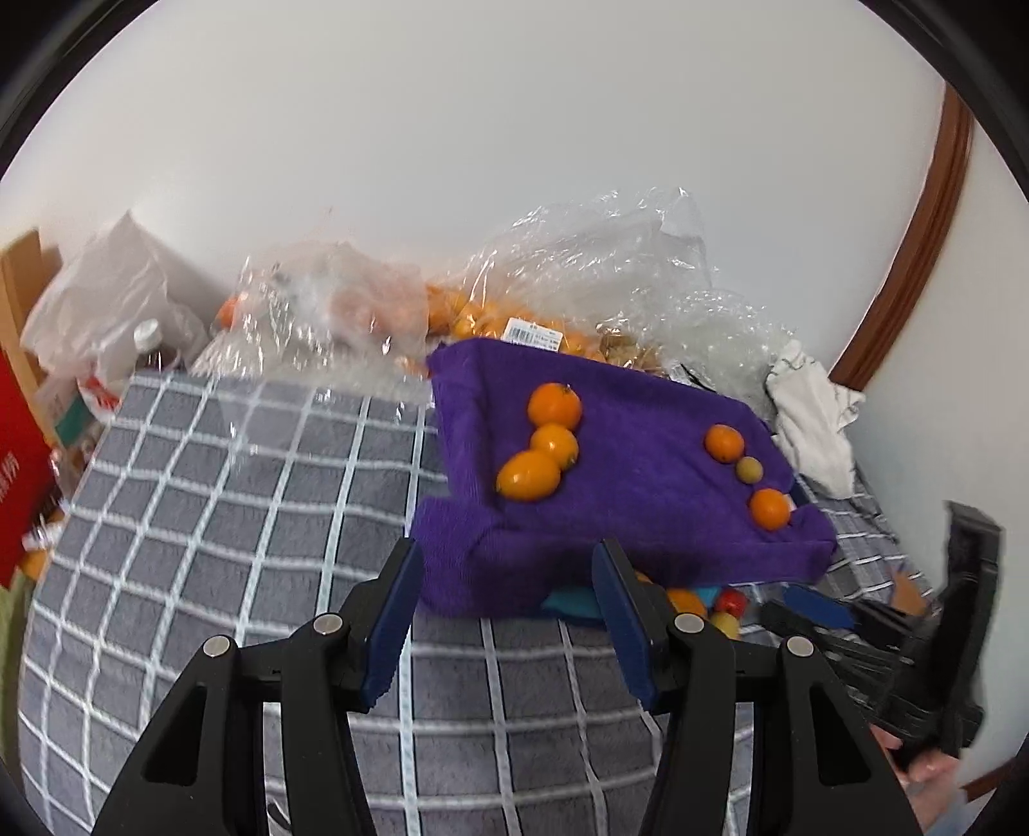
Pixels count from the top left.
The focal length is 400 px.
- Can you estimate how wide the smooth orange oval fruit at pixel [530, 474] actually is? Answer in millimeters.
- 40 millimeters
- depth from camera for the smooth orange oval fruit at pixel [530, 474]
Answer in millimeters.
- 242 millimeters
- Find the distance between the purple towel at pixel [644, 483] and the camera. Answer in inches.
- 11.9 inches
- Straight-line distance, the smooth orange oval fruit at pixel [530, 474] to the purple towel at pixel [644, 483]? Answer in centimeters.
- 11.3 centimeters
